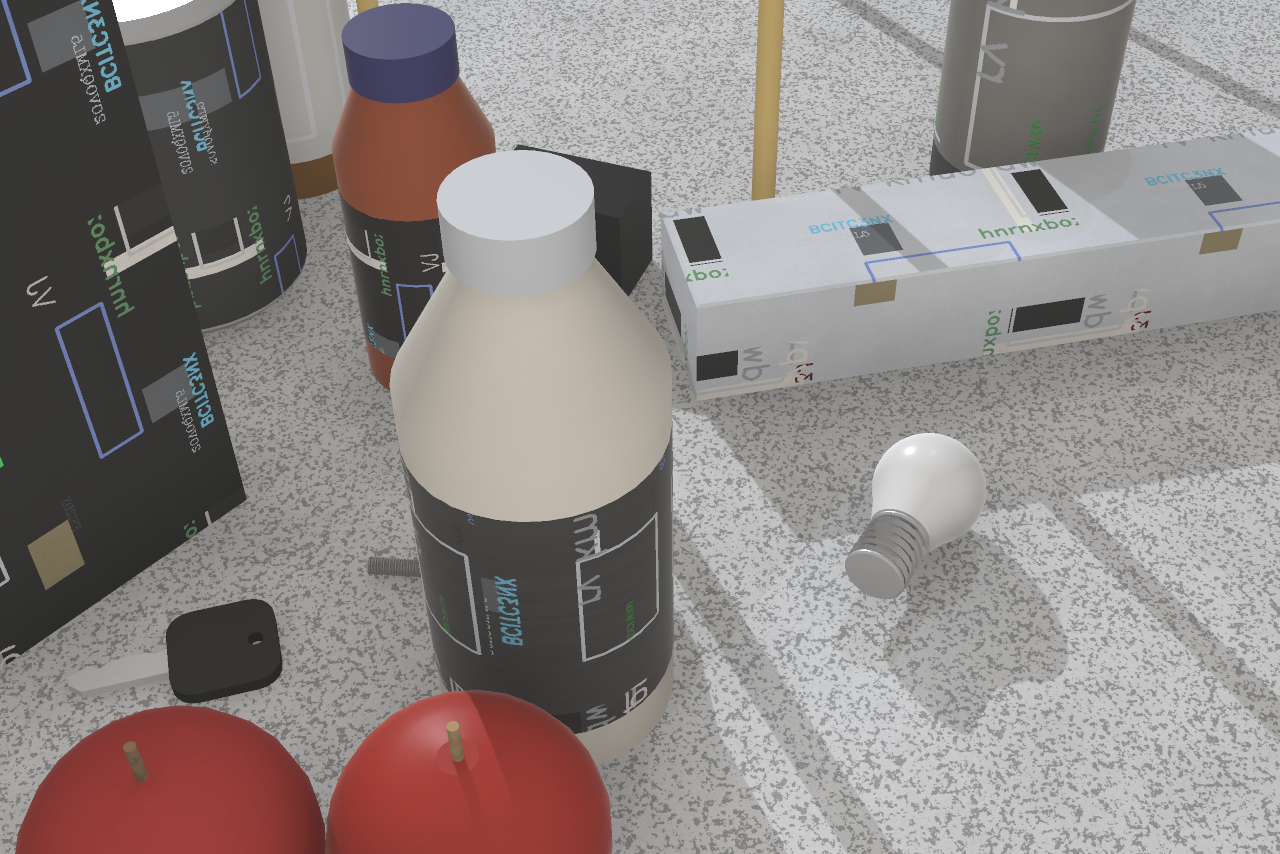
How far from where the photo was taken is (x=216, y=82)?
0.451 metres

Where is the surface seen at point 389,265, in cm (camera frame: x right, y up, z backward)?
(-7.1, 4.6, -44.5)

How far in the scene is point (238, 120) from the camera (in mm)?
464

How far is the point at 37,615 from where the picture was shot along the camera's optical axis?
40.7 cm

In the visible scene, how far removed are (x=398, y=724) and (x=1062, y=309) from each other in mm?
255

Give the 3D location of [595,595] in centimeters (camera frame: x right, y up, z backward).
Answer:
(-1.0, -3.6, -33.9)

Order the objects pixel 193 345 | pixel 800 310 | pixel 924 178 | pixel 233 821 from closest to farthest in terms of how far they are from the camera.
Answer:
pixel 233 821, pixel 193 345, pixel 800 310, pixel 924 178

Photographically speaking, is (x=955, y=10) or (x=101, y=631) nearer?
(x=101, y=631)

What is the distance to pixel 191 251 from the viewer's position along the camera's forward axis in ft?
1.568

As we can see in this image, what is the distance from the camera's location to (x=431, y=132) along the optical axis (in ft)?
1.384

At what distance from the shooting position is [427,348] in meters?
0.315

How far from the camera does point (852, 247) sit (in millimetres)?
469

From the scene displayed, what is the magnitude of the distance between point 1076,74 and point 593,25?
0.220 metres

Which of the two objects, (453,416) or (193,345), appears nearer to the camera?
(453,416)

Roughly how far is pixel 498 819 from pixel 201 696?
0.119 meters

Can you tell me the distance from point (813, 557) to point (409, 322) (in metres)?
0.135

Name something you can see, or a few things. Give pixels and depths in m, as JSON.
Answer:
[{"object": "bottle", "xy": [400, 162], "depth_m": 0.423}, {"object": "bulb", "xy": [915, 510], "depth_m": 0.408}]

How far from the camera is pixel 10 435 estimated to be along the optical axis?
37.4 centimetres
